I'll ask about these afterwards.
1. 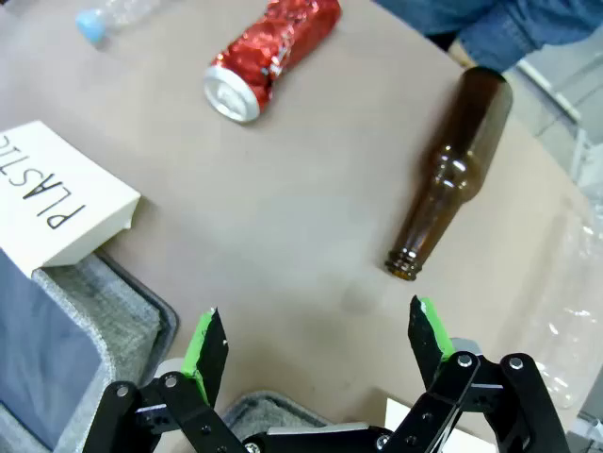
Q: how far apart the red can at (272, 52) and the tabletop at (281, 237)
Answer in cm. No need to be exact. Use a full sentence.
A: The vector from the red can at (272, 52) to the tabletop at (281, 237) has a length of 14 centimetres.
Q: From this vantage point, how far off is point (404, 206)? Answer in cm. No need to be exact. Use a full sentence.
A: Measured from the camera, point (404, 206) is 26 centimetres away.
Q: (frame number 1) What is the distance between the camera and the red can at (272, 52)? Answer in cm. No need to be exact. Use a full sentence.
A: The camera sees the red can at (272, 52) at a depth of 24 centimetres.
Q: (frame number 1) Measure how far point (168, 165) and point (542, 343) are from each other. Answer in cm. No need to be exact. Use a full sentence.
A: The distance from point (168, 165) to point (542, 343) is 35 centimetres.
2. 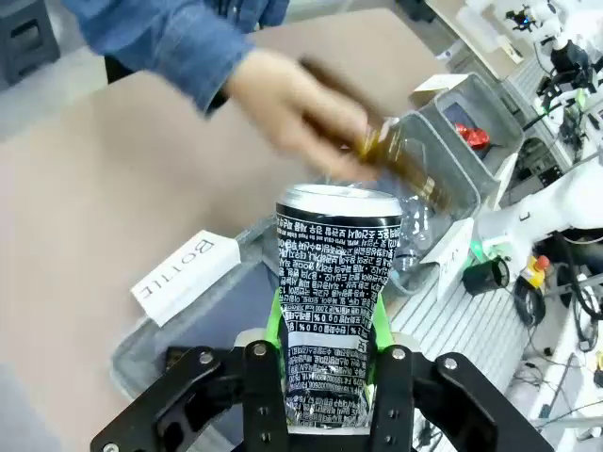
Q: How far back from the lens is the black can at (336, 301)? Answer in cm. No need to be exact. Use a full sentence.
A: The camera's distance to the black can at (336, 301) comes out to 12 centimetres.
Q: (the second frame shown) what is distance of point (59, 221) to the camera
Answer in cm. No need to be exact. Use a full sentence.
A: Looking through the camera, point (59, 221) is about 41 centimetres away.
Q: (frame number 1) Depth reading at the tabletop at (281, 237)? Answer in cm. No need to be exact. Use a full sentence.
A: The distance from the camera to the tabletop at (281, 237) is 25 centimetres.
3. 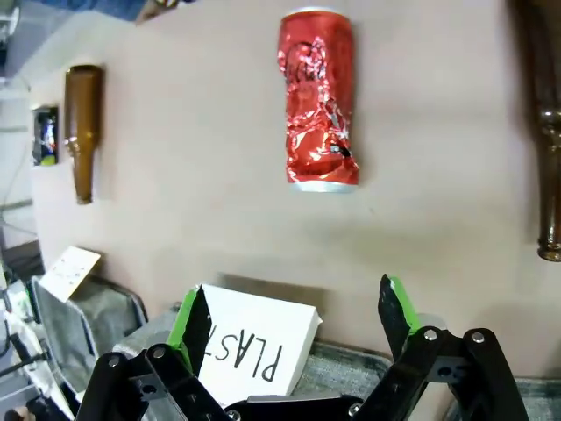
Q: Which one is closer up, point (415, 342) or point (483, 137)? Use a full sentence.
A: The nearer to the camera, of point (415, 342) and point (483, 137), is point (415, 342).
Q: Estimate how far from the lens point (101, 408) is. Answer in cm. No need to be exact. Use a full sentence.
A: The camera depth at point (101, 408) is 7 centimetres.
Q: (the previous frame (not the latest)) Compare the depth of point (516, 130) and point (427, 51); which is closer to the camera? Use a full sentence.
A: Comparing how far point (516, 130) and point (427, 51) are from the camera, the nearer is point (516, 130).
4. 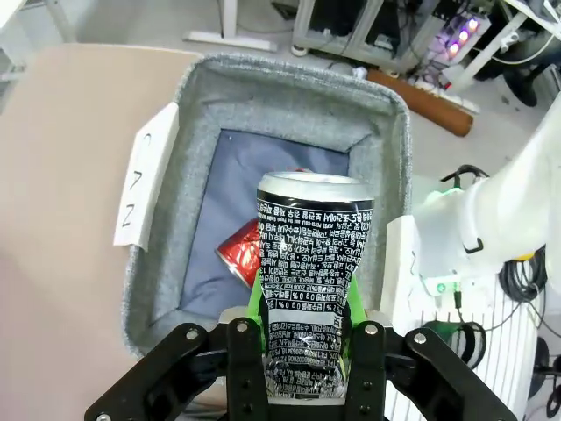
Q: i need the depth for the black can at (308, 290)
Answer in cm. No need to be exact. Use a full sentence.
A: The black can at (308, 290) lies at roughly 12 centimetres from the camera.
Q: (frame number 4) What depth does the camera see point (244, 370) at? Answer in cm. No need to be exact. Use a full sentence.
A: The camera is separated from point (244, 370) by 9 centimetres.
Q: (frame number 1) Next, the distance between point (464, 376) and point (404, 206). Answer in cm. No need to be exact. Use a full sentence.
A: The distance from point (464, 376) to point (404, 206) is 18 centimetres.
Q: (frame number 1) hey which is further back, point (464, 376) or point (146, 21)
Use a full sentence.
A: Checking point (464, 376) against point (146, 21), the farther from the camera turns out to be point (146, 21).
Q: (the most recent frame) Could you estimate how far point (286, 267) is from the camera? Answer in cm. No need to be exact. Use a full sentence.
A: From the lens, point (286, 267) is about 12 centimetres away.
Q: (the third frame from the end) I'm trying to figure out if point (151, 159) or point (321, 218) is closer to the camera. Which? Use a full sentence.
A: Between point (151, 159) and point (321, 218), the one closer to the camera is point (321, 218).
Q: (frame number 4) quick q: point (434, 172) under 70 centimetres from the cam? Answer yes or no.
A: No
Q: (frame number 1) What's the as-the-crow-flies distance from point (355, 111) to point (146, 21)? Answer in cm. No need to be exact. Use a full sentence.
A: The vector from point (355, 111) to point (146, 21) has a length of 25 centimetres.
